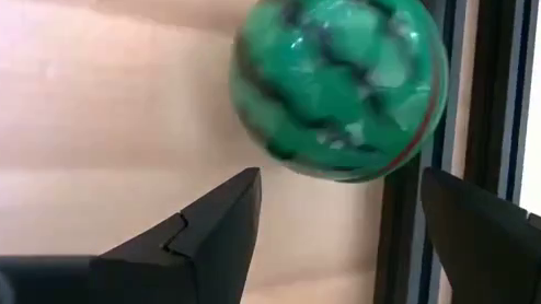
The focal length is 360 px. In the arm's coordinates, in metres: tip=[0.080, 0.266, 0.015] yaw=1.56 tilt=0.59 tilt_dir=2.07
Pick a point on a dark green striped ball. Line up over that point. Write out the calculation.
Dark green striped ball: pixel (338, 69)
Spot straight below the gripper: (302, 164)
Error right in the image ≈ -0.015 m (measured parallel to the ground, though from here the point appears right of the landing spot)
Error up in the image ≈ 0.033 m
Image right, in the arm's axes = (cos(yaw), sin(yaw)) = (cos(1.56), sin(1.56)) = (0.011, 1.000)
Image up, in the arm's axes = (-sin(yaw), cos(yaw)) = (-1.000, 0.011)
Move = error right × image right + error up × image up = -0.015 × (0.011, 1.000) + 0.033 × (-1.000, 0.011) = (-0.033, -0.015) m
Goal = tip + move = (0.080, 0.266) + (-0.033, -0.015) = (0.047, 0.251) m
Length of the move = √((-0.033)² + (-0.015)²) = 0.036 m
Lined up already (within 0.02 m)? 0.036 ≥ 0.02, so no
